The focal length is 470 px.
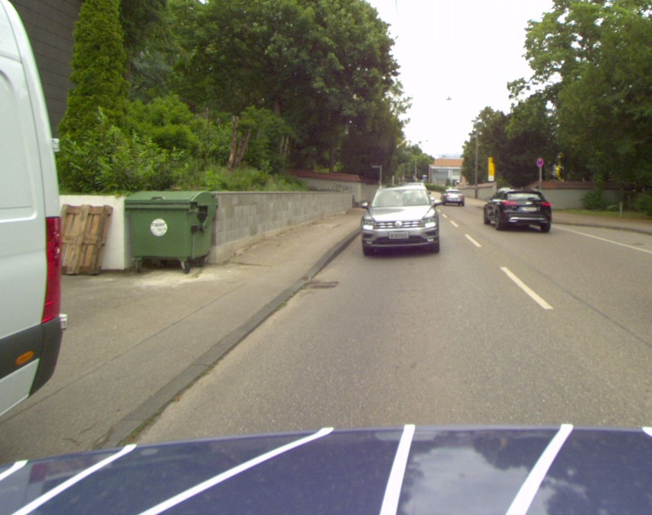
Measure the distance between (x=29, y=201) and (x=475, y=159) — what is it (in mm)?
67303

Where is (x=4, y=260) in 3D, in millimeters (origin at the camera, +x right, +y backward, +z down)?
(-1553, -2654, -8)

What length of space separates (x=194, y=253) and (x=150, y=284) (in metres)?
0.83

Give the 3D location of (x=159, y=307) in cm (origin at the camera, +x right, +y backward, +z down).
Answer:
(-223, -709, 65)

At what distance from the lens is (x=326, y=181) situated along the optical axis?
107ft

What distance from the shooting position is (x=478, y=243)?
1243cm

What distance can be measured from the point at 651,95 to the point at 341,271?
59.7 ft

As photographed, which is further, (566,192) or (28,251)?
(566,192)

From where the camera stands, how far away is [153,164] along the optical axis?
1085cm

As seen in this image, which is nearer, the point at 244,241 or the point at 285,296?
the point at 285,296

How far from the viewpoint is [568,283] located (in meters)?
7.23

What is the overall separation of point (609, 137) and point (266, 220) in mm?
17470

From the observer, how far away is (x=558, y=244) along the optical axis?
1203 cm

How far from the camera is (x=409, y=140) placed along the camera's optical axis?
47.0 m

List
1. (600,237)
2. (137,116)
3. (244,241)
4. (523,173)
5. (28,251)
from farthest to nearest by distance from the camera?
(523,173) > (600,237) > (137,116) > (244,241) > (28,251)

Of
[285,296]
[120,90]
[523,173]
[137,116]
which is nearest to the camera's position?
[285,296]

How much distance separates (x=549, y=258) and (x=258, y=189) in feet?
34.1

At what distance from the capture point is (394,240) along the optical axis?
10201 millimetres

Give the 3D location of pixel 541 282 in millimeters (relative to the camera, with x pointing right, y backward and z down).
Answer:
(3586, -7395, 450)

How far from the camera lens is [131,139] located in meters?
10.3

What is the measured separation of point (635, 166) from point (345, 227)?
1550 centimetres

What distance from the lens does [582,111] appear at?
1928cm

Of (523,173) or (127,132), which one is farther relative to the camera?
(523,173)
